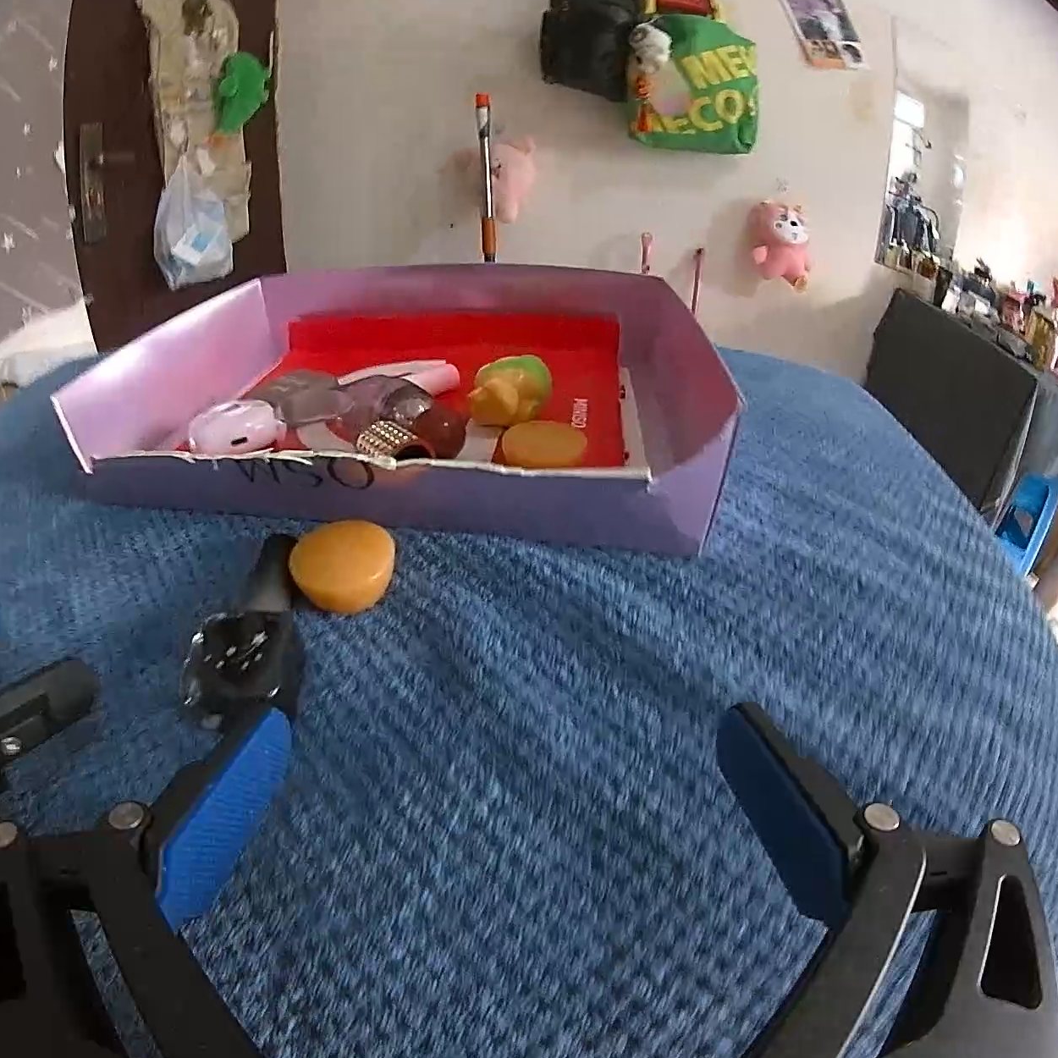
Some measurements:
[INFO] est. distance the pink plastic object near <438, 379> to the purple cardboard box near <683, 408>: 5.6 inches
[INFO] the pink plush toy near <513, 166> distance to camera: 39.4 inches
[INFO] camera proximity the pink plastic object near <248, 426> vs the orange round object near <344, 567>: the orange round object
